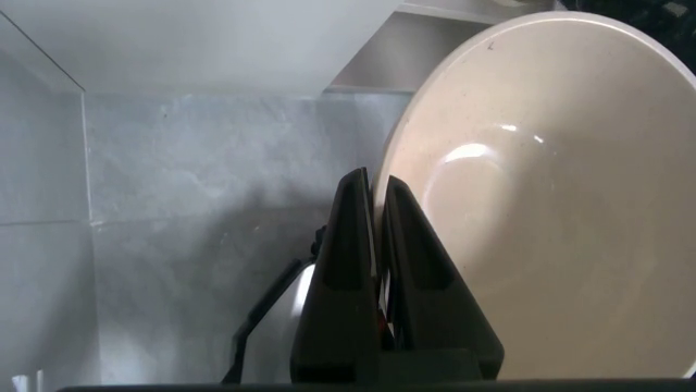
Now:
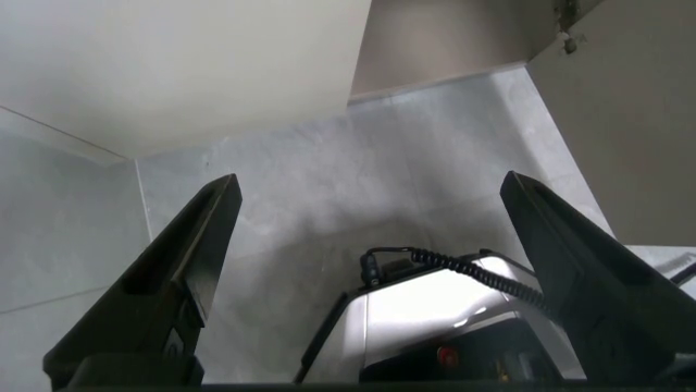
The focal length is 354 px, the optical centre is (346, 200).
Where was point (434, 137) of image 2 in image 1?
[383, 138]
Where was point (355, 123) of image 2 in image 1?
[318, 109]
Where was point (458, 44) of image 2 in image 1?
[423, 63]
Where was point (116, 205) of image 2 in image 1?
[63, 138]
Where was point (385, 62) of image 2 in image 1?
[361, 63]
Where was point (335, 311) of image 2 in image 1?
[287, 276]
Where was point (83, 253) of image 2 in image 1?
[32, 182]
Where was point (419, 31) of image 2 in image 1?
[394, 43]
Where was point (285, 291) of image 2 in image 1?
[225, 255]
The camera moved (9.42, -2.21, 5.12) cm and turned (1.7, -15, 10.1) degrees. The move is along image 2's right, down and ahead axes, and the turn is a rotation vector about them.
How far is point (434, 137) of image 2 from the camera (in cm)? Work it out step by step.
In image 1: (383, 138)
Lens distortion: small
With the camera's turn undone = (383, 138) rotated by (-1.7, 15, -10.1) degrees = (469, 131)
Parallax in x = 469 − 434 = 35 px
Pixels from centre = 469 − 346 = 123 px
Depth = (focal length × move right − pixels from centre × move ahead) ÷ parallax = (354 × 9.42 − 123 × 5.12) ÷ 35 = (3334.68 − 629.76) ÷ 35 = 2704.92 ÷ 35 = 77.3 cm
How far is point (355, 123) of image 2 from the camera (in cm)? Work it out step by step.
In image 1: (318, 109)
Lens distortion: small
With the camera's turn undone = (318, 109) rotated by (-1.7, 15, -10.1) degrees = (396, 118)
Parallax in x = 396 − 355 = 41 px
Pixels from centre = 396 − 346 = 50 px
Depth = (focal length × move right − pixels from centre × move ahead) ÷ parallax = (354 × 9.42 − 50 × 5.12) ÷ 41 = (3334.68 − 256) ÷ 41 = 3078.68 ÷ 41 = 75.1 cm
